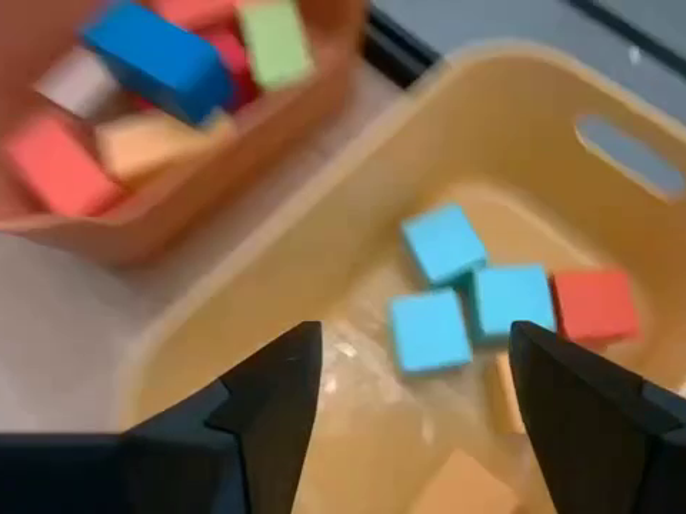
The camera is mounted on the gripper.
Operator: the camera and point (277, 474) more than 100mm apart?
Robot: No.
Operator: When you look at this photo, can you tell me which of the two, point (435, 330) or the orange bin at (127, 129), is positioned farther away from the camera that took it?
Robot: Farther: the orange bin at (127, 129)
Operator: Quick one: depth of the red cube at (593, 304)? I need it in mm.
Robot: Estimated at 181mm.
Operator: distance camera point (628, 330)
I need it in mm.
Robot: Depth: 177mm.
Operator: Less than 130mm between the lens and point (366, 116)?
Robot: No.
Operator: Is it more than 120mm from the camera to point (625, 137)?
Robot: Yes.
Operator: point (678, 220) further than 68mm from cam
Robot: Yes.
